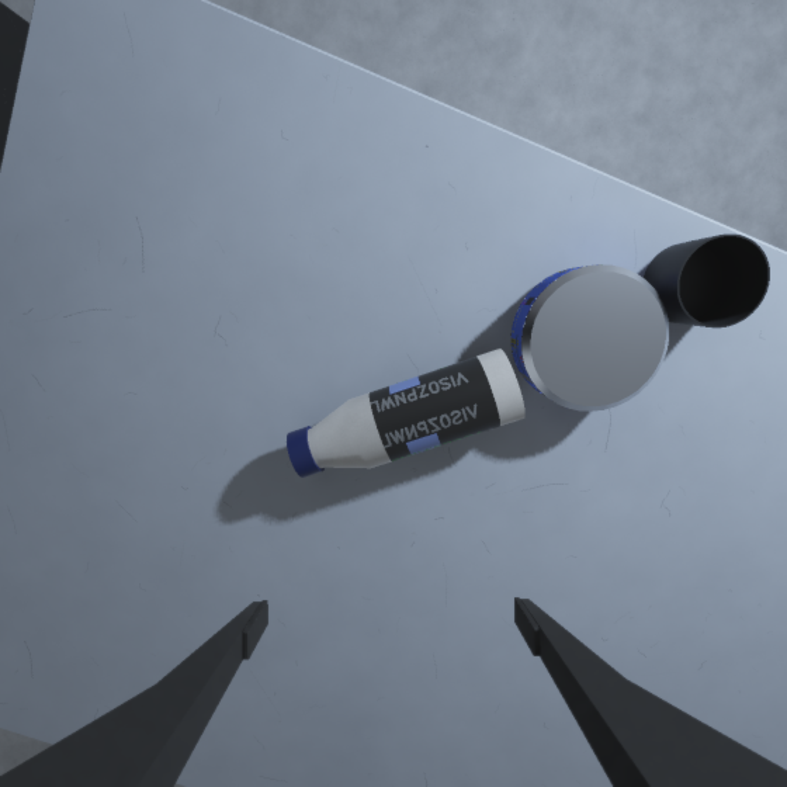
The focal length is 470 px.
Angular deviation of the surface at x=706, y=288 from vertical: 90°
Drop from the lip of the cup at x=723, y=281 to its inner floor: 3.5 centimetres
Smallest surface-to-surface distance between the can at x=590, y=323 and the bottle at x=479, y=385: 0.9 centimetres
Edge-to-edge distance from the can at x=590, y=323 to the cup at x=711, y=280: 0.4 centimetres
